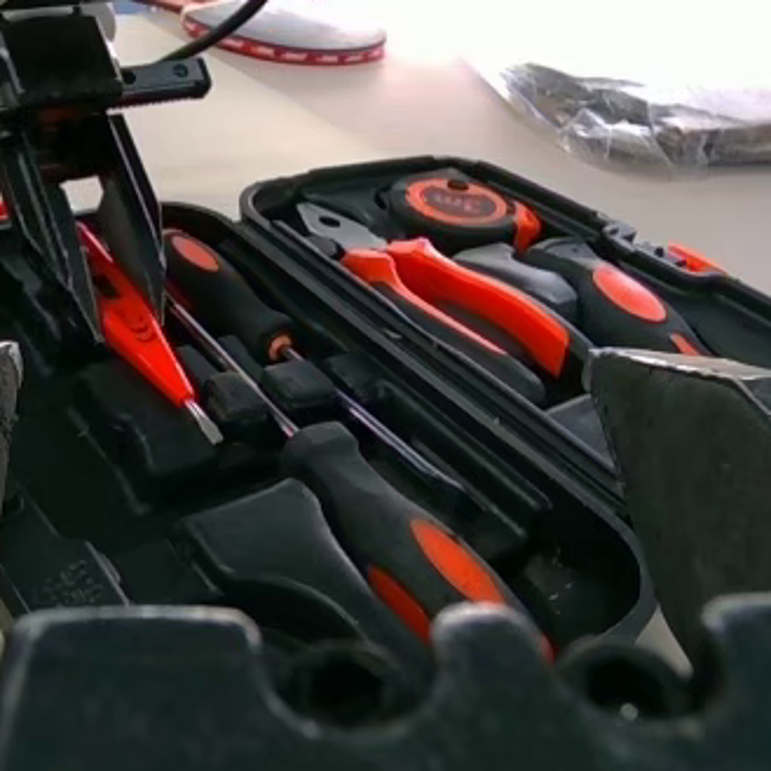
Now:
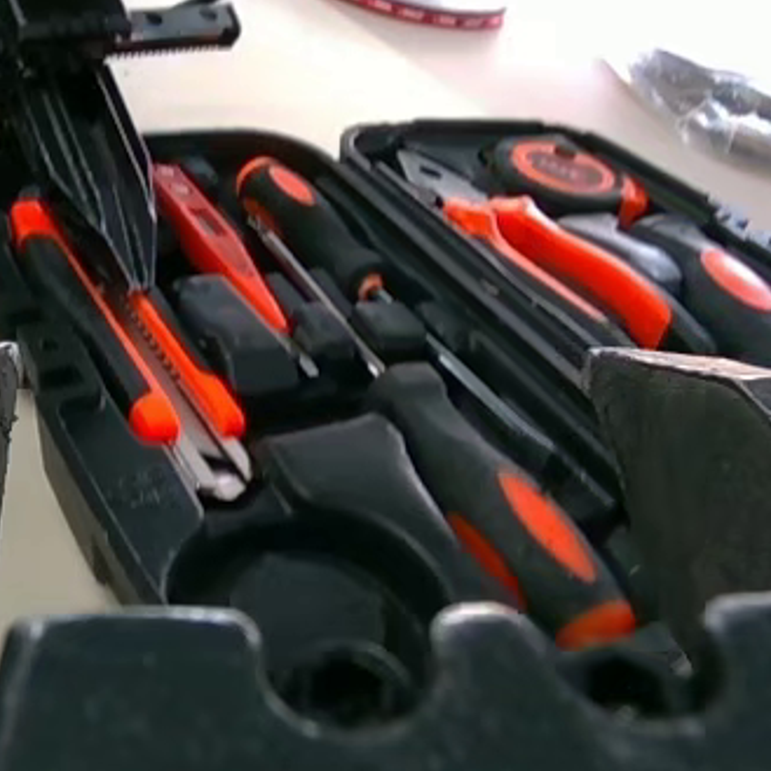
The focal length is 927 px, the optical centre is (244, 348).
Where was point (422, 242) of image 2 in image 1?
[324, 296]
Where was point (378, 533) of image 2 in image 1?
[305, 601]
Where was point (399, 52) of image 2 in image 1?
[285, 98]
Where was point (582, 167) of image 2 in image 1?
[475, 198]
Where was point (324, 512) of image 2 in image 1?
[251, 587]
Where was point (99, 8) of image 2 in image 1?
moved
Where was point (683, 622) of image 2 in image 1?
on the gripper
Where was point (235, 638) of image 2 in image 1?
on the gripper
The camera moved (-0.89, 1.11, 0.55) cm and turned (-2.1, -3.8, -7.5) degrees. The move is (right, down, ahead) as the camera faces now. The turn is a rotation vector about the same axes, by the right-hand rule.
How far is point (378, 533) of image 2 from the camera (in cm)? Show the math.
Same point in image 1: (305, 601)
Lens distortion: small
With the camera's turn undone = (305, 601) rotated by (2.1, 3.8, 7.5) degrees = (335, 576)
Parallax in x = 335 - 378 = -43 px
Pixels from centre = 335 - 244 = 91 px
Depth = (focal length * move right - pixels from centre * move ahead) / parallax = (927 * (-0.89) - 91 * 0.55) / (-43) = (-825.03 - 50.05) / (-43) = -875.08 / (-43) = 20.4 cm
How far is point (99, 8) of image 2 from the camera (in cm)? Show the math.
Same point in image 1: it moved, so can't triangulate
Depth by eye: about 27.0 cm
